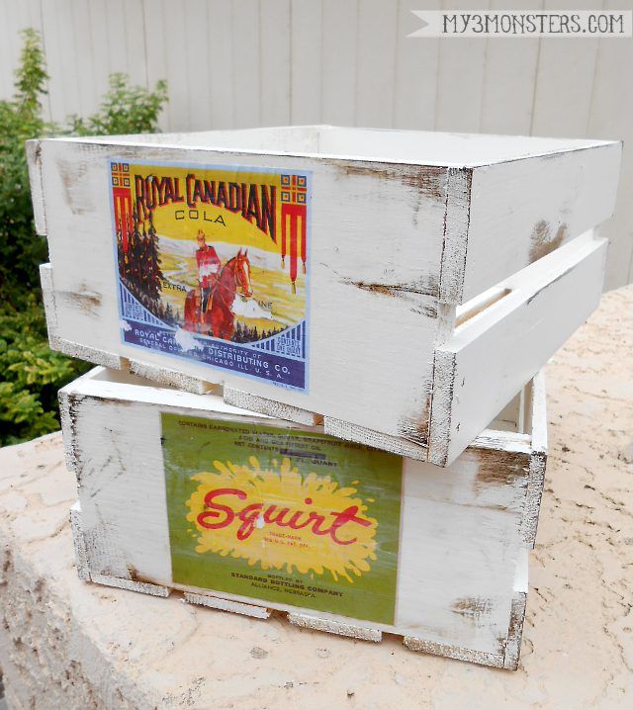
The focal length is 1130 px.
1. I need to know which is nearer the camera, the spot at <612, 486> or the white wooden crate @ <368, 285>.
The white wooden crate @ <368, 285>.
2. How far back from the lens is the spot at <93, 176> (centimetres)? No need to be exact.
About 85 centimetres.
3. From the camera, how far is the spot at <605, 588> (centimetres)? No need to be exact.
About 91 centimetres.
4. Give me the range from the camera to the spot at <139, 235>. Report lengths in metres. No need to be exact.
About 0.83 metres.
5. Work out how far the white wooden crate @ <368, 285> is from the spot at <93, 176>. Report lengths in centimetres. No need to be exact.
About 25 centimetres.
